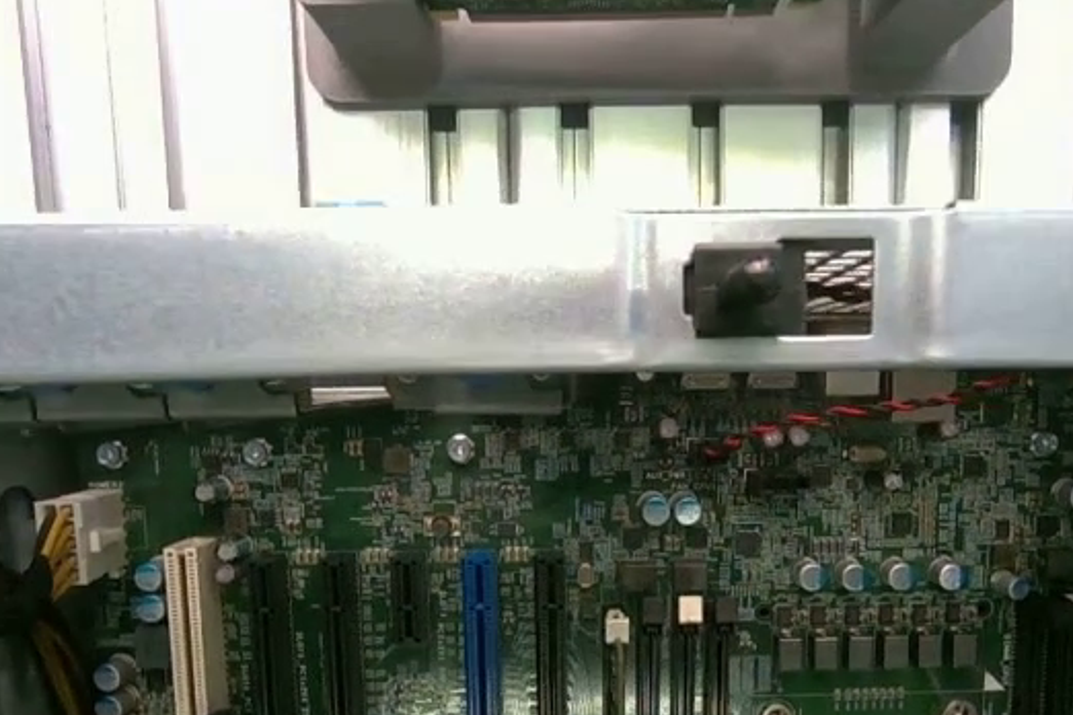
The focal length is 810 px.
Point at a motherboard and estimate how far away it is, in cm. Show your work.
Location: (420, 598)
Edge pixels: (106, 665), (1037, 597)
Span in the image = √((1037 − 106)² + (665 − 597)²) = 933 px
Real span ≈ 27.4 cm
Distance from the camera = focal length × real span ÷ span in the image = 810 × 27.4 ÷ 933 = 23.8 cm
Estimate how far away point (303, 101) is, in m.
0.240
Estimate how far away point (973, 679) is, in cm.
24.5
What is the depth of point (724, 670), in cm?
24.0
